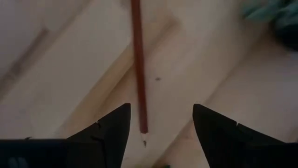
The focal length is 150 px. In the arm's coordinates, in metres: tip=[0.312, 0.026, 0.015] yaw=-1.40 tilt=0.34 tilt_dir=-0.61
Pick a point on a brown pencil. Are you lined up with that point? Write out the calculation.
Brown pencil: at (138, 70)
Spot straight below the gripper: (152, 102)
Gap right in the image: about -0.013 m
Gap up in the image: about 0.030 m
Image right, in the arm's axes = (cos(yaw), sin(yaw)) = (cos(-1.40), sin(-1.40)) = (0.170, -0.985)
Image up, in the arm's axes = (-sin(yaw), cos(yaw)) = (0.985, 0.170)
Move = gap right * image right + gap up * image up = -0.013 * (0.170, -0.985) + 0.030 * (0.985, 0.170) = (0.027, 0.018) m
New position = tip + move = (0.312, 0.026) + (0.027, 0.018) = (0.339, 0.044) m
Distance to move = sqrt(0.027^2 + 0.018^2) = 0.032 m
Lined up (within 0.02 m)? 0.032 >= 0.02, so no
